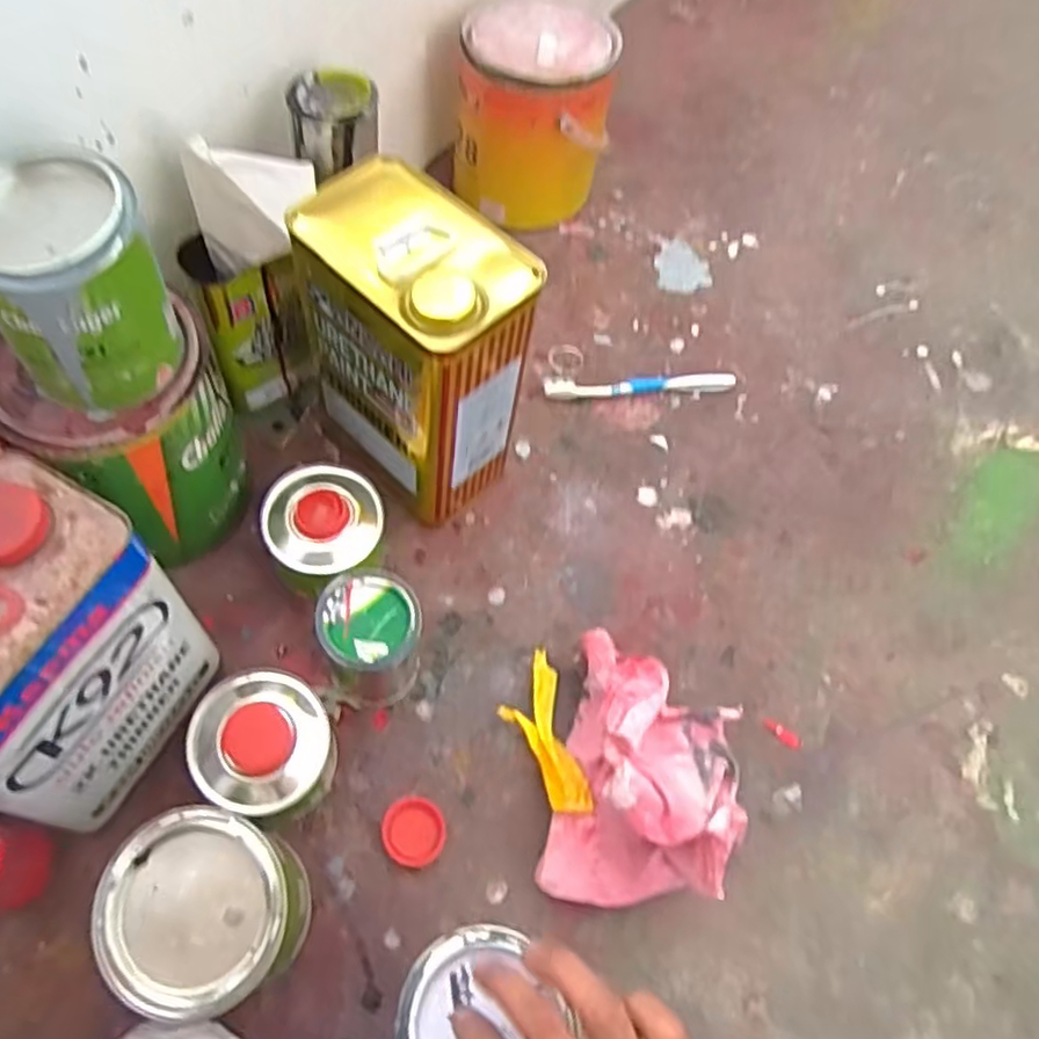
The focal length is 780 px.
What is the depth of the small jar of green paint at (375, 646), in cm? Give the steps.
Edges: (368, 568), (368, 706)
Real span across the view ≈ 10.6 cm
Apparent span = 706 - 568 = 138 px
Depth = focal length × real span / apparent span = 780 × 10.6 / 138 = 59.9 cm
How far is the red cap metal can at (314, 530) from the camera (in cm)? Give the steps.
Edges: (313, 463), (313, 598)
Real span across the view ≈ 11.4 cm
Apparent span = 598 - 463 = 135 px
Depth = focal length × real span / apparent span = 780 × 11.4 / 135 = 65.9 cm
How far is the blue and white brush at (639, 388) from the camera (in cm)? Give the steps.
Edges: (543, 391), (737, 382)
Real span across the view ≈ 19.2 cm
Apparent span = √((737 - 543)² + (391 - 382)²) = 194 px
Depth = focal length × real span / apparent span = 780 × 19.2 / 194 = 77.2 cm
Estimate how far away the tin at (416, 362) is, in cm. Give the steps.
Edges: (416, 169), (418, 516)
Real span across the view ≈ 28.5 cm
Apparent span = √((418 - 416)² + (516 - 169)²) = 347 px
Depth = focal length × real span / apparent span = 780 × 28.5 / 347 = 64.1 cm
